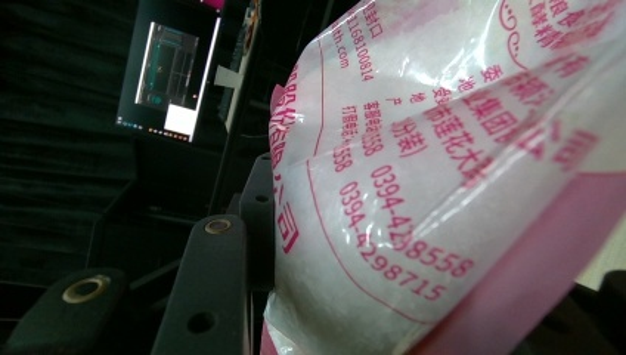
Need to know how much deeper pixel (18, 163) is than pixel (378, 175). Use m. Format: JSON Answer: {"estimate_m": 1.731}
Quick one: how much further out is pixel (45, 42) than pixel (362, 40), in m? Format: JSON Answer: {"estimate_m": 1.593}
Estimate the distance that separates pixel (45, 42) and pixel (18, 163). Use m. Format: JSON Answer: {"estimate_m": 0.691}
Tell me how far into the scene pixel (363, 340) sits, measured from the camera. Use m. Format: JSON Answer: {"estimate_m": 0.067}
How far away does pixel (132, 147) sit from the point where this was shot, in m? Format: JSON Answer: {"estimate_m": 1.854}
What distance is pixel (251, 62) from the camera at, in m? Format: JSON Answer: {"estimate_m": 1.133}
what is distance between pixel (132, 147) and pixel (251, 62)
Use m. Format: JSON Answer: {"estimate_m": 1.126}
